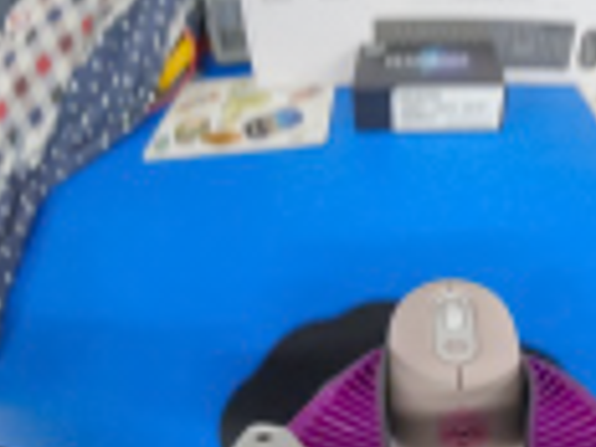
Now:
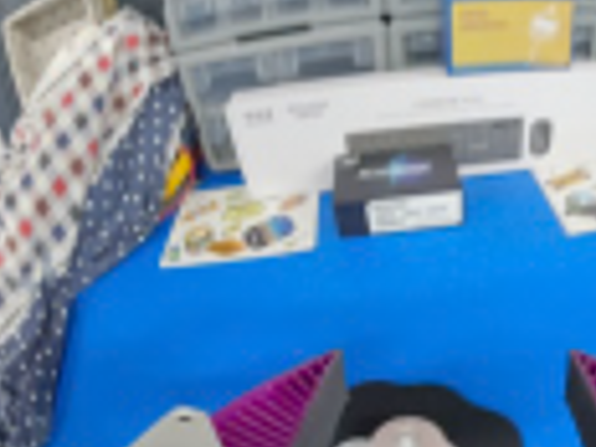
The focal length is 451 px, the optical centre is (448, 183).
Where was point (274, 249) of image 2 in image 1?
[278, 141]
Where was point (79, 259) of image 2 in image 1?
[55, 149]
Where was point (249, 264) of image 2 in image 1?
[246, 157]
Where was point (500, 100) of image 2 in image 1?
out of view
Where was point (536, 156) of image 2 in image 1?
[585, 70]
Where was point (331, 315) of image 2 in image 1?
[338, 217]
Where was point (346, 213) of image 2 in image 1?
[368, 101]
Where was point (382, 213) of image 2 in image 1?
[410, 104]
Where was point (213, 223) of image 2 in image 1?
[211, 114]
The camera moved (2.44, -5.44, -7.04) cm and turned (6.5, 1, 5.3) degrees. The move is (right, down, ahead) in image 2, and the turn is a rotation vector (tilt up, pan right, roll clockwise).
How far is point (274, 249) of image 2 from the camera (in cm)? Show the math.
Match in image 1: (278, 141)
Lens distortion: too large to triangulate
Depth by eye ≈ 49.4 cm
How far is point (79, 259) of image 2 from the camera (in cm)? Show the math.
Match in image 1: (55, 149)
Lens distortion: too large to triangulate
Depth by eye ≈ 41.4 cm
